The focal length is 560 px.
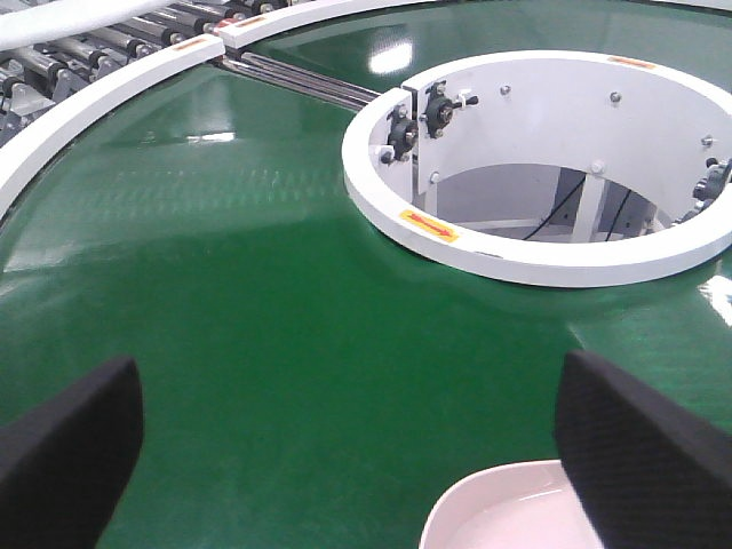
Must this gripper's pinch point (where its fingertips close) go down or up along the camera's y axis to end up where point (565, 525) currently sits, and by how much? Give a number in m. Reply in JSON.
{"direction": "down", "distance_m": 0.178}

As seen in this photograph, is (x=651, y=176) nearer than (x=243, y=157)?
No

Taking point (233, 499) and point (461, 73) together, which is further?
point (461, 73)

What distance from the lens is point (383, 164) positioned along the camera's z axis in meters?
0.930

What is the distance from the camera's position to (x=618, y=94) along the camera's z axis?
1012 millimetres

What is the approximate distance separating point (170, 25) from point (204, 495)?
1.373m

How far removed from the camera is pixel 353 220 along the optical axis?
75.5 centimetres

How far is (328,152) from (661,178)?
0.572 metres

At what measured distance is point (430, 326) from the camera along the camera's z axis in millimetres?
598

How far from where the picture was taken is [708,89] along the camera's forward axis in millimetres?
889

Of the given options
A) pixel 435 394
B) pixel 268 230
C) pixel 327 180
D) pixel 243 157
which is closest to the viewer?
pixel 435 394

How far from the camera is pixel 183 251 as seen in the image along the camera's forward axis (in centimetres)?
73.0

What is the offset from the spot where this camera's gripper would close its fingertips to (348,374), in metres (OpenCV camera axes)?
(-0.001, 0.092, 0.437)

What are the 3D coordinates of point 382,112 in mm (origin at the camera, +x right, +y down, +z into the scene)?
(55, -225, 914)

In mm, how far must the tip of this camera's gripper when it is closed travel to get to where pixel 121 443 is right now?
45

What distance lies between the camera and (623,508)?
0.095 metres

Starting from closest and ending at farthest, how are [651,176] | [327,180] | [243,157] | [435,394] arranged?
[435,394] → [327,180] → [243,157] → [651,176]

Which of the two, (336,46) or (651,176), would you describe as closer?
(651,176)

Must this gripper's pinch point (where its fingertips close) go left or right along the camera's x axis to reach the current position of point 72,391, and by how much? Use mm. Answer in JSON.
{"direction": "left", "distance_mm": 46}

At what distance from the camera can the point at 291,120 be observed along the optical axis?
1003 mm

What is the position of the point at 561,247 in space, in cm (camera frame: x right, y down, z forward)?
(23.1, -0.4, 61.6)

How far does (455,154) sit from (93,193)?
66.2 cm

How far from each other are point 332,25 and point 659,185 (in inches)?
32.94

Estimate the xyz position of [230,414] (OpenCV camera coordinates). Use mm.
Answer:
(-111, 153, 532)

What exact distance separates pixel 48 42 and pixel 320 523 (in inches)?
61.26

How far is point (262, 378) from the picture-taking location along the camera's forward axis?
0.563m

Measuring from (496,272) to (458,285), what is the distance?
0.045 metres
